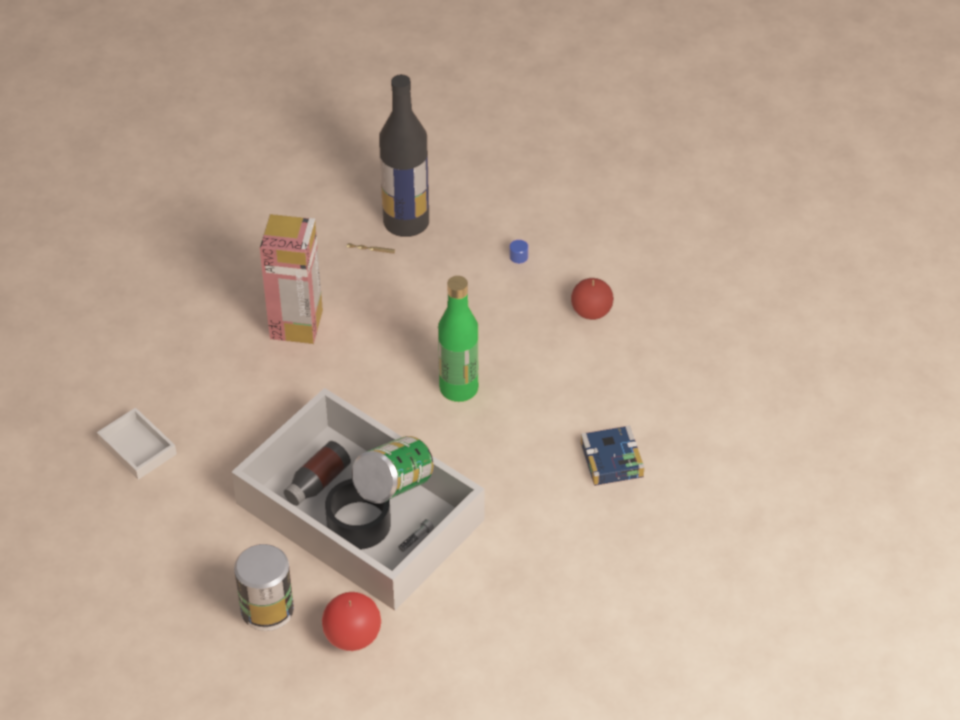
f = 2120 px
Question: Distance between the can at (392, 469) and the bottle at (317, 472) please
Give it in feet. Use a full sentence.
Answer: The can at (392, 469) and the bottle at (317, 472) are 0.5 feet apart.

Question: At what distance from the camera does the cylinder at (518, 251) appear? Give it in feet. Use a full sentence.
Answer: The camera's distance to the cylinder at (518, 251) comes out to 11.0 feet.

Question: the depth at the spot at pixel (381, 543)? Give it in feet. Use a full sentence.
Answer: The camera depth at the spot at pixel (381, 543) is 9.9 feet.

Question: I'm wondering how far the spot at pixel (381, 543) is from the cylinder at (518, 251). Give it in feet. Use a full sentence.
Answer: A string stretched from the cylinder at (518, 251) to the spot at pixel (381, 543) would measure 1.9 feet.

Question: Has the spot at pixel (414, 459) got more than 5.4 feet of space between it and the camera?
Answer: yep

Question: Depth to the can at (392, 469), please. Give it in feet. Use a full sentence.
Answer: The camera's distance to the can at (392, 469) comes out to 9.6 feet.

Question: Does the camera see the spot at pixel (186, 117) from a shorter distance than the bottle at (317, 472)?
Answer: nope

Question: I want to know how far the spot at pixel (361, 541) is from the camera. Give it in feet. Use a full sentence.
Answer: In this image, the depth of the spot at pixel (361, 541) is roughly 9.8 feet.

